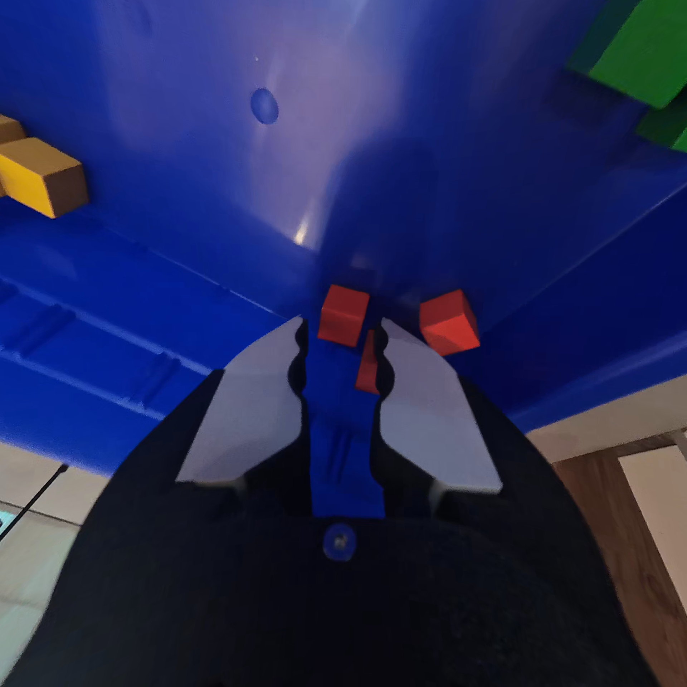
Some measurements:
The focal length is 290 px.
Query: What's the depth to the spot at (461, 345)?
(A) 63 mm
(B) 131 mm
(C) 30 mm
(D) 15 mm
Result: (B)
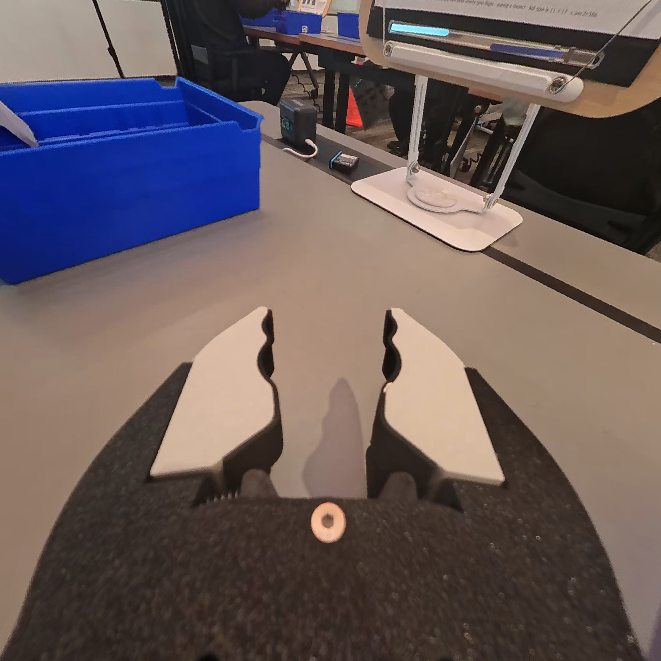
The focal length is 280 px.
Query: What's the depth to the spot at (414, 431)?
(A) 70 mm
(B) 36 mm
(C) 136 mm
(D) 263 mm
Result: (A)
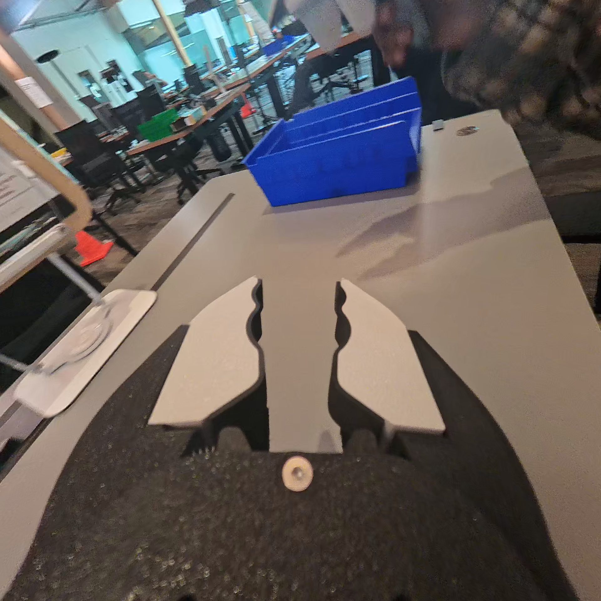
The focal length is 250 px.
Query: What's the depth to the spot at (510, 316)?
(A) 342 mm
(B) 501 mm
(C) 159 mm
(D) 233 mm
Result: (D)
